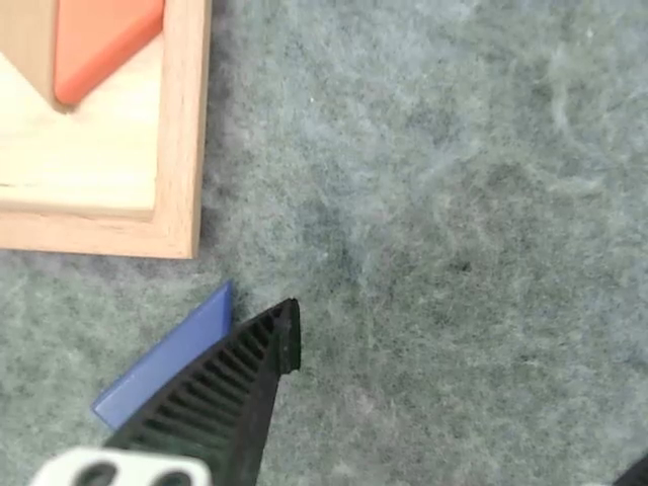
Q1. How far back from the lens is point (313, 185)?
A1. 5.3in

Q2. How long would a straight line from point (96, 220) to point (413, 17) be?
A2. 4.1in

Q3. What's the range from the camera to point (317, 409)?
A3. 5.4in

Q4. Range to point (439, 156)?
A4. 5.3in

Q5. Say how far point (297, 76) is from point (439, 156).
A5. 1.9in

